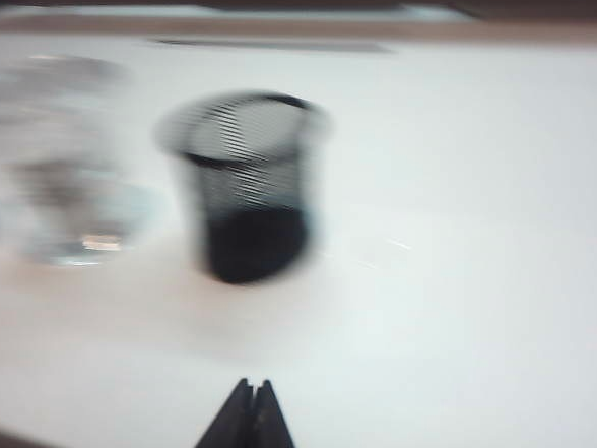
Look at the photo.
Give the depth of the spot at pixel <200, 120> relative to the camera. Use cm. Number only.
29.5
Give the depth of the spot at pixel <155, 302> relative to the camera. Use cm. Number only.
29.8
Give the depth of the spot at pixel <295, 399> relative to the camera. Use cm. Number only.
23.6
Give the depth of the spot at pixel <140, 335> relative to the camera. Use cm. Number only.
27.8
Give the depth of the spot at pixel <441, 274> relative to the camera. Use cm. Number only.
29.4
Give the depth of the spot at pixel <130, 215> relative to the camera. Use cm. Number only.
34.2
